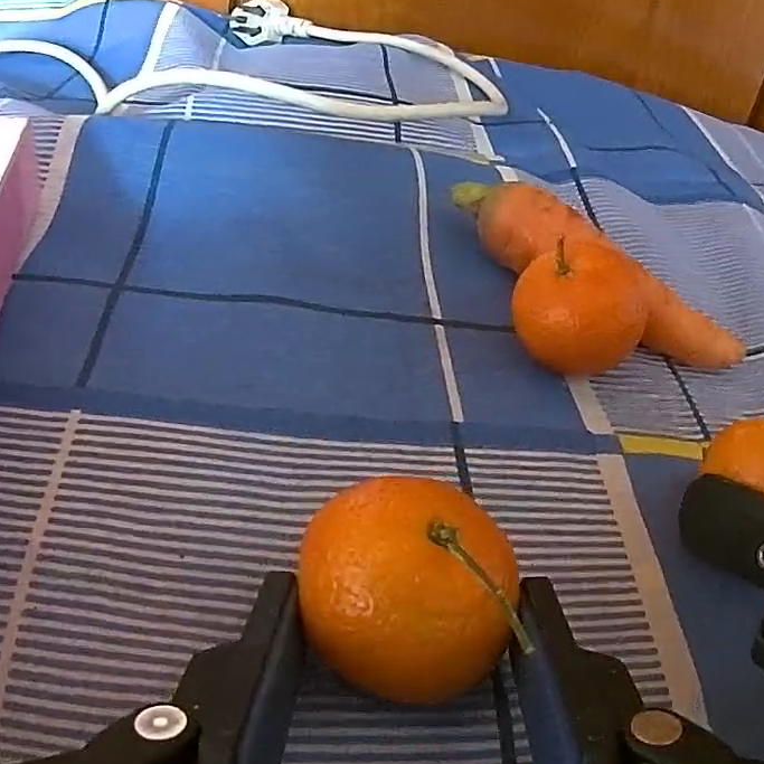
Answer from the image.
Edge to edge, how wide is the large orange located at (x=395, y=610)?
3.5 centimeters
